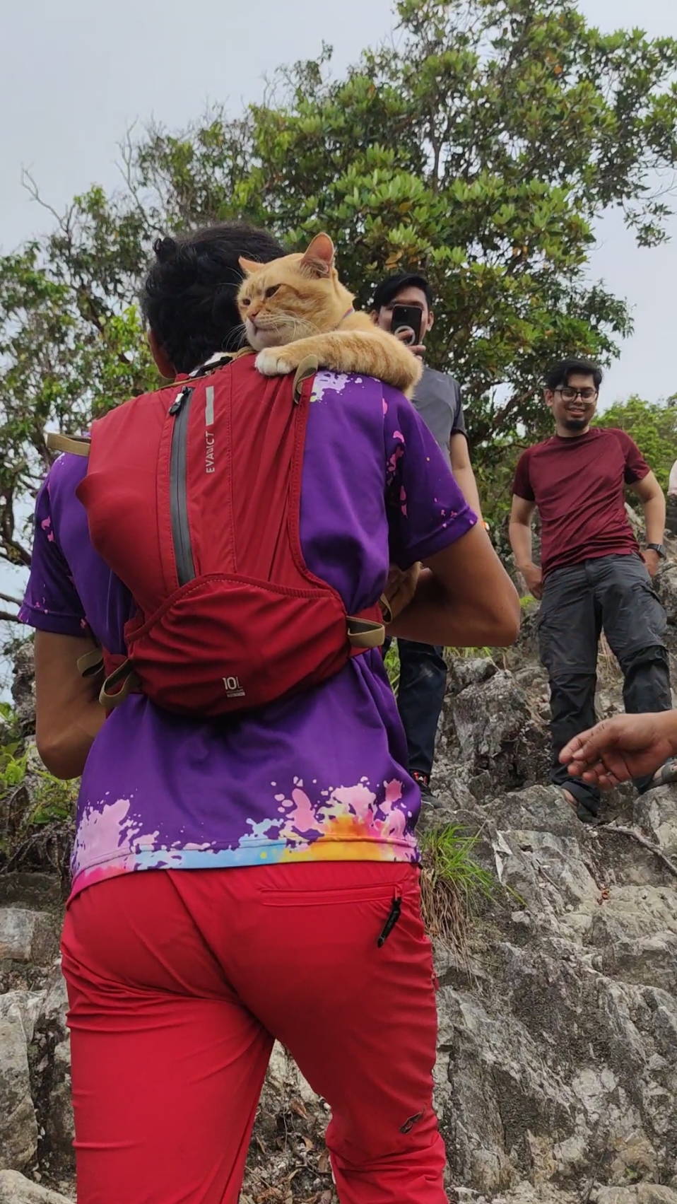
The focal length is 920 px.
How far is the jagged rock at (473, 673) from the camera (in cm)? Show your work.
Edge pixels: (447, 689), (497, 666)
True size ≈ 38.9 cm
Size in the image = √((497 − 447)² + (689 − 666)²) = 55 px
Distance from the camera = focal length × true size / size in the image = 920 × 38.9 / 55 = 650.7 cm
